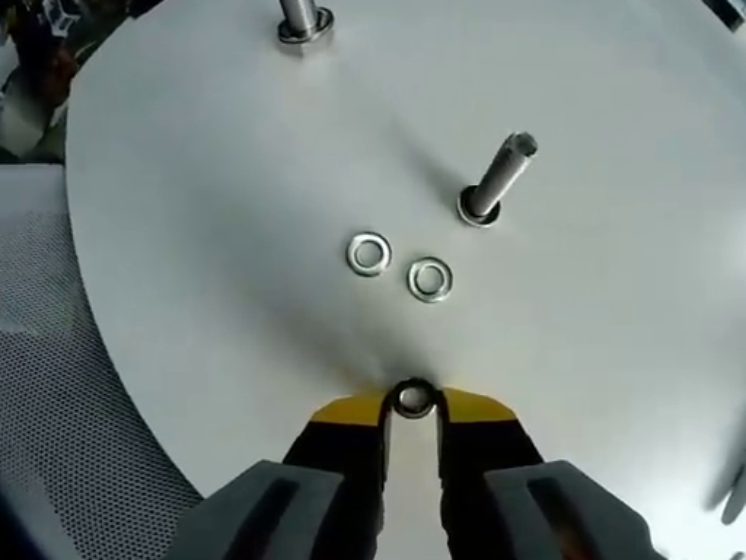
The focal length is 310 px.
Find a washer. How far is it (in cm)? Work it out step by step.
Pixel: (364, 239)
Edges: (347, 254), (391, 254)
Apparent size = 391 - 347 = 44 px
True size ≈ 1.8 cm
Depth = focal length * true size / apparent size = 310 * 1.8 / 44 = 12.7 cm
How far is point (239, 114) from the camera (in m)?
0.142
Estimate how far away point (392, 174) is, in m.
0.135
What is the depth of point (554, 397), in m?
0.117
